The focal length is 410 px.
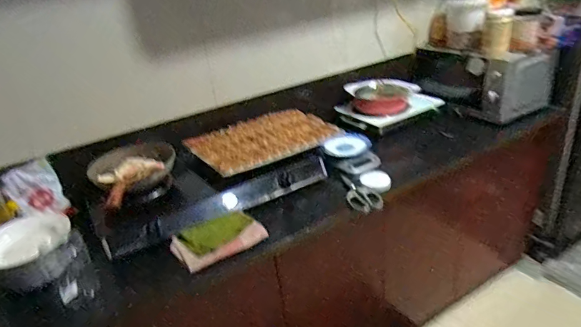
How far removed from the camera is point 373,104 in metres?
1.726

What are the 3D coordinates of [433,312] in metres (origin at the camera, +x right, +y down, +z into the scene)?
(0.616, 0.643, 1.766)

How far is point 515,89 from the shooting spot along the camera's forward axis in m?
1.562

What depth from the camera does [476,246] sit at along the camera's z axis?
179.6 cm

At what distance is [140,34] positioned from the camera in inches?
52.98

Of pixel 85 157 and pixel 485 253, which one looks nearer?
pixel 85 157

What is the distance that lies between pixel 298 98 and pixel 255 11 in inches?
15.59

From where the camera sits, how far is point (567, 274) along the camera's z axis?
2.104m

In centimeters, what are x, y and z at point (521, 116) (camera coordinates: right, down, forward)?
(91.2, -18.4, 164.3)

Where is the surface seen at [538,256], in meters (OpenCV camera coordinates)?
(1.223, 0.458, 2.034)

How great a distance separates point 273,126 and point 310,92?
1.238 feet

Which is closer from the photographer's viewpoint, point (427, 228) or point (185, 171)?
point (185, 171)

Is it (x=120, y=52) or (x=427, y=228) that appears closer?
(x=120, y=52)

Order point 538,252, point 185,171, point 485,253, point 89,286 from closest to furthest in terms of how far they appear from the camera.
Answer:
point 89,286, point 185,171, point 485,253, point 538,252

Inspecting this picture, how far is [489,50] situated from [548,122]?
0.449m

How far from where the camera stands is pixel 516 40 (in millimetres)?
1552

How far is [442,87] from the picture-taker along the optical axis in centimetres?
168.1

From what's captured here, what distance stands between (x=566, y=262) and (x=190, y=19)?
214.2cm

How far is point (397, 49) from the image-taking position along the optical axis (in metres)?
1.873

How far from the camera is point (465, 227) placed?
5.753 feet

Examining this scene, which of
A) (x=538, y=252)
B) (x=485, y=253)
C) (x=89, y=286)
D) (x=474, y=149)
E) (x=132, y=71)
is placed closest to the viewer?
(x=89, y=286)

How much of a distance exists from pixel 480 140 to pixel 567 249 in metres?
0.964

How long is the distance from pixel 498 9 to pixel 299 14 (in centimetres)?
73.1
